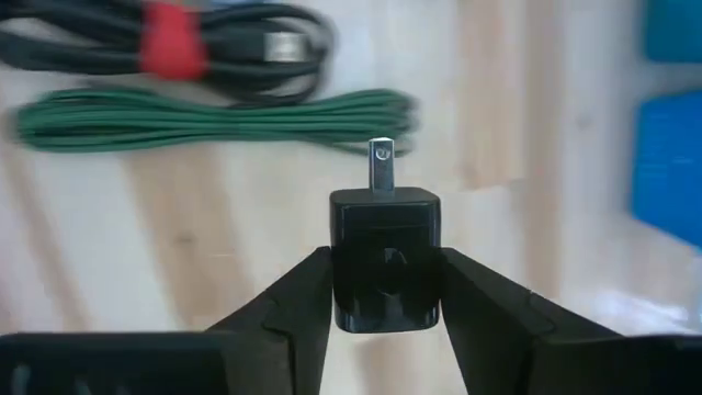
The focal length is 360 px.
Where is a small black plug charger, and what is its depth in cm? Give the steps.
Location: (383, 258)
Edge pixels: (385, 138), (385, 331)
Apparent size = 331 - 138 = 193 px
Real size ≈ 5.4 cm
Depth = focal length * real size / apparent size = 360 * 5.4 / 193 = 10.1 cm
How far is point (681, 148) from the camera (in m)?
0.242
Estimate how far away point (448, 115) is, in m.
0.210
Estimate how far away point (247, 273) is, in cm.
18.9
